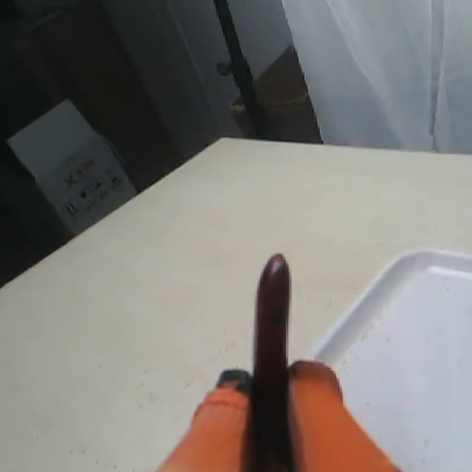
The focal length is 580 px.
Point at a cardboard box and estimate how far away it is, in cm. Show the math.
Location: (75, 169)
Edges: (41, 188), (107, 143)
Size in the image = √((107 - 41)² + (188 - 143)²) = 80 px
Real size ≈ 20.7 cm
Depth = focal length · real size / size in the image = 580 · 20.7 / 80 = 150.1 cm
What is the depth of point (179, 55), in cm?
151.6
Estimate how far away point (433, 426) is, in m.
0.327
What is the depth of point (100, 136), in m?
1.465
